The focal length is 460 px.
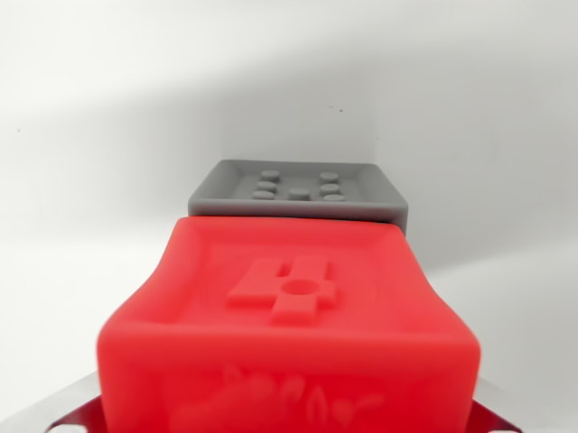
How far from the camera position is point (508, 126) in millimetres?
158

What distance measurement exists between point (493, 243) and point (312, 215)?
90 millimetres

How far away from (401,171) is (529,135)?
4.5cm

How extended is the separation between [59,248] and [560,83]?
18.7 cm

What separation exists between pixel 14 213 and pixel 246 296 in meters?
0.134

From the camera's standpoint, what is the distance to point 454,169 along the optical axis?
0.533 feet

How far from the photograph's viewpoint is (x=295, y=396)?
68mm

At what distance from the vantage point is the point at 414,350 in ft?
0.220

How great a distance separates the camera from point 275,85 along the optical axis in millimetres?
155

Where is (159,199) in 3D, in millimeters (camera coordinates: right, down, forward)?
(-50, -7, 167)

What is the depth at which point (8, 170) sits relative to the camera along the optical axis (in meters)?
0.165

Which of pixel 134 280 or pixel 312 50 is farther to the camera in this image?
pixel 134 280

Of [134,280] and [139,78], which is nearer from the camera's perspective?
[139,78]

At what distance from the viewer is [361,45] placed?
0.494 feet

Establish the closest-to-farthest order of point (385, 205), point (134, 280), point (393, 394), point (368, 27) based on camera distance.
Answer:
1. point (393, 394)
2. point (385, 205)
3. point (368, 27)
4. point (134, 280)

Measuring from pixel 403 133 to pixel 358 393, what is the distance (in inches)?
4.33

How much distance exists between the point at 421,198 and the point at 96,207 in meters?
0.119

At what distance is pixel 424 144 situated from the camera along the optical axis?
16.0cm

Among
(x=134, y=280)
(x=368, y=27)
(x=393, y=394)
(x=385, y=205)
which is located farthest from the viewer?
(x=134, y=280)

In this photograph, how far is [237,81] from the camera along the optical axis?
0.155 meters

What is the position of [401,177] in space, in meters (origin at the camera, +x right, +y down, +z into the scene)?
(0.038, -0.015, 0.164)

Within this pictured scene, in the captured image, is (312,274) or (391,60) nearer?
(312,274)

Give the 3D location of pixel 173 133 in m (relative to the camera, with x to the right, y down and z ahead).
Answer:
(-0.043, -0.030, 0.160)
